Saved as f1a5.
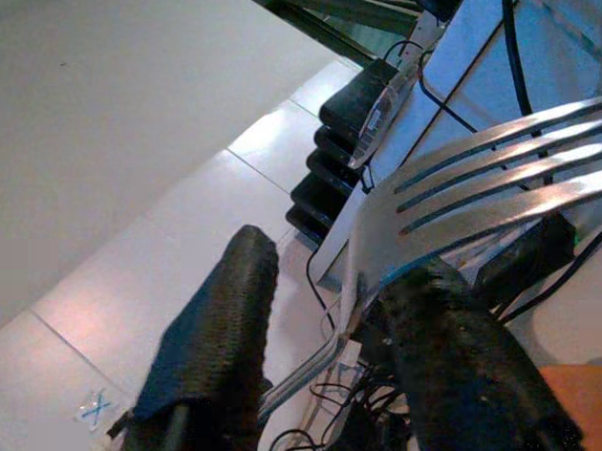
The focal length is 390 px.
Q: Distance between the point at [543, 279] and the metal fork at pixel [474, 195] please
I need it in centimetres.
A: Looks like 41 centimetres.
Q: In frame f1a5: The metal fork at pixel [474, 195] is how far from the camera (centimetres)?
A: Around 8 centimetres.
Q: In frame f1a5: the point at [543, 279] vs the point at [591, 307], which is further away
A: That would be the point at [543, 279].
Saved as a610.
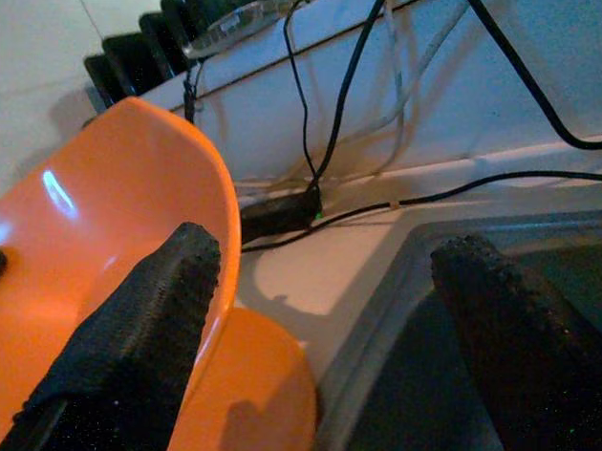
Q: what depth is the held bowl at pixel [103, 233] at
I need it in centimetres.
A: Depth: 24 centimetres.
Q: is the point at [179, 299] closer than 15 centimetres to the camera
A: yes
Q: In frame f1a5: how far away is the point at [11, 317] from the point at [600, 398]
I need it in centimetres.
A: They're about 91 centimetres apart.
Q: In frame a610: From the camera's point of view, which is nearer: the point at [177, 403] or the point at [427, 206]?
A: The point at [177, 403], by the look of it.
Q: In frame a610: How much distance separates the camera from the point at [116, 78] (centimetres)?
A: 71 centimetres, roughly.
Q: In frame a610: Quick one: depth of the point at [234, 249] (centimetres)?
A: The camera is 12 centimetres from the point at [234, 249].
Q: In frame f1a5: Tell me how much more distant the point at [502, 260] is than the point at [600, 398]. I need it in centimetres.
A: Around 28 centimetres, I think.
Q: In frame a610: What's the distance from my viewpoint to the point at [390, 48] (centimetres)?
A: About 34 centimetres.
